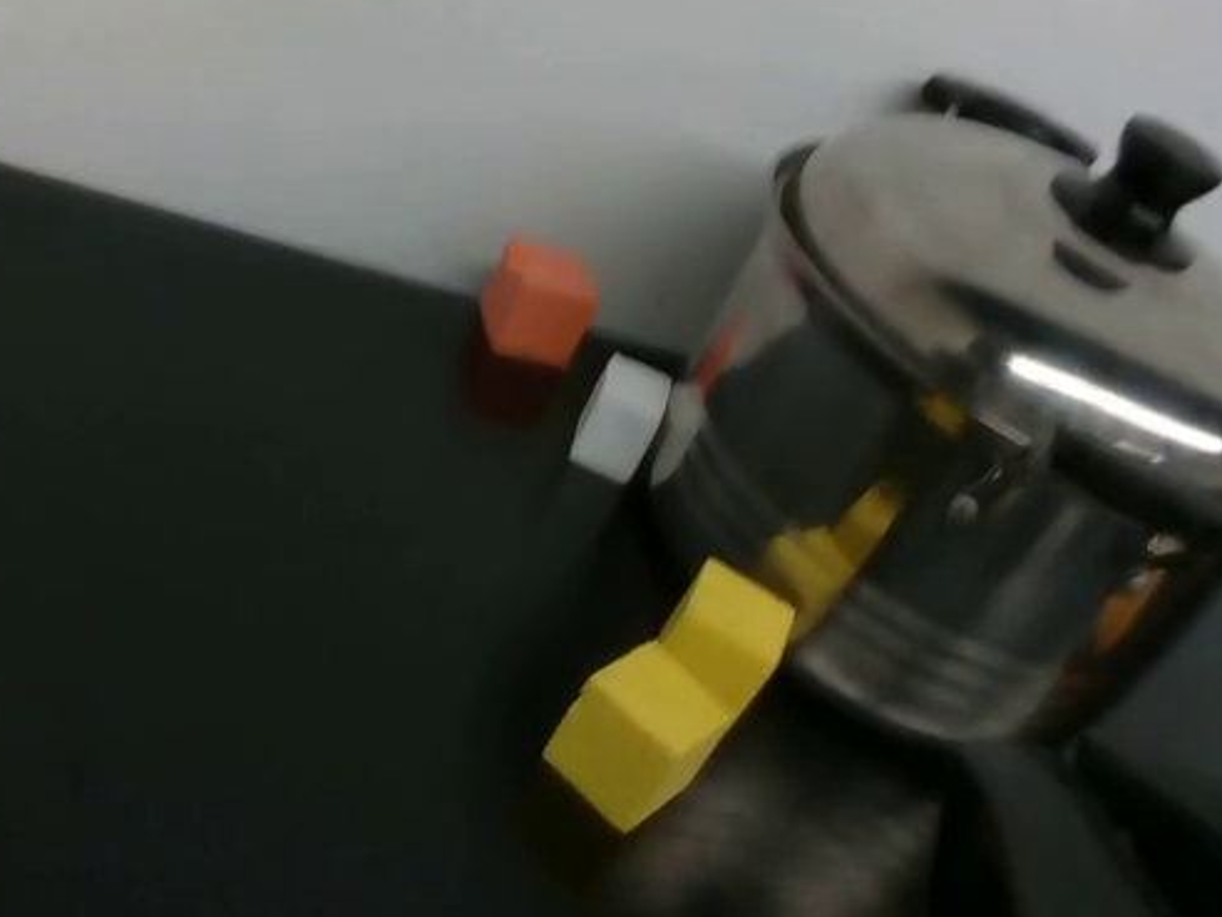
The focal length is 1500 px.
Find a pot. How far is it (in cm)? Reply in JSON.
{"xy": [969, 421], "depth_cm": 49.5}
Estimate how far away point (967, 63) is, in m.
0.675
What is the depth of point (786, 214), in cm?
55.9
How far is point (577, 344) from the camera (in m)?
0.717
